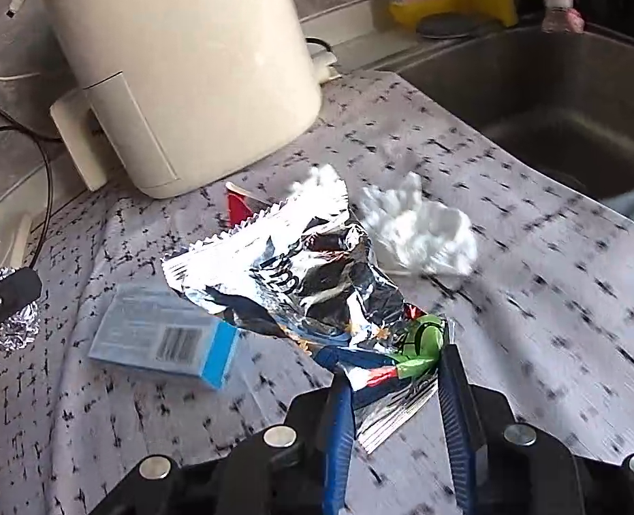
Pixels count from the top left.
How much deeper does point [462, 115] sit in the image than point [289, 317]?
roughly 394 millimeters
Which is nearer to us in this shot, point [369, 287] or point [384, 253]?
point [369, 287]
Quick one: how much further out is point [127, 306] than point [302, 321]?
roughly 153 millimeters
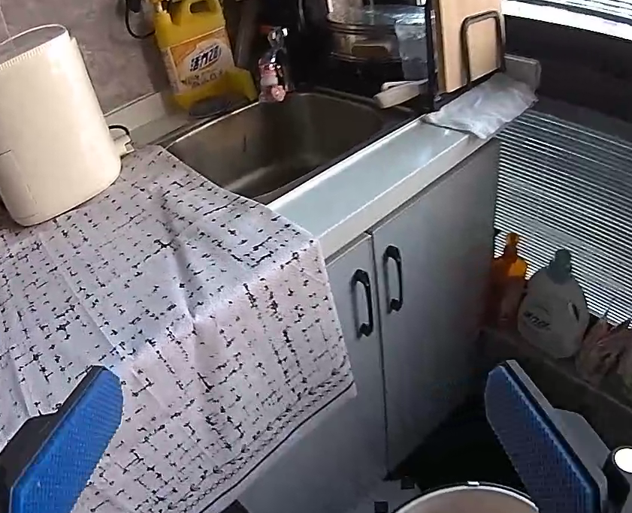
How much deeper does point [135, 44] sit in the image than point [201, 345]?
roughly 359 millimeters
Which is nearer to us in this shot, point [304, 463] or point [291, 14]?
point [304, 463]
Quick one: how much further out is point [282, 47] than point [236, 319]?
roughly 350 millimeters
